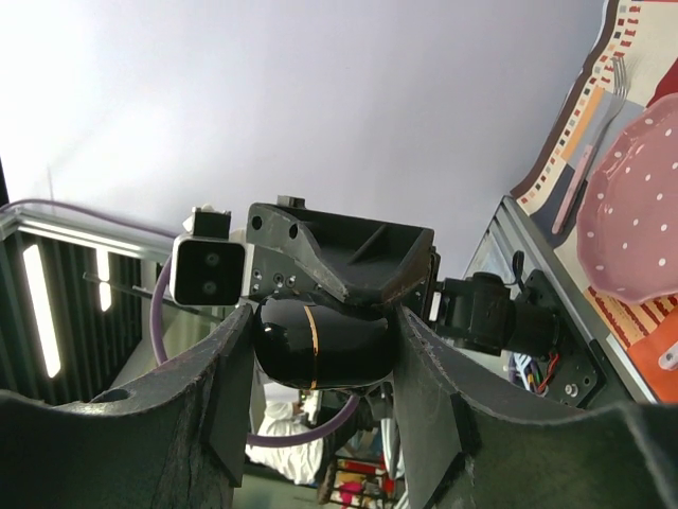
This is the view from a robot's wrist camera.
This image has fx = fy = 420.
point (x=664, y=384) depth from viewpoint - 34 centimetres
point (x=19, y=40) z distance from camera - 66 centimetres
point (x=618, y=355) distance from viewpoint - 40 centimetres
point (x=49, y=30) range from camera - 65 centimetres
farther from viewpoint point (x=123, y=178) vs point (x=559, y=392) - point (x=123, y=178)
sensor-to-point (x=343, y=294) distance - 14 centimetres
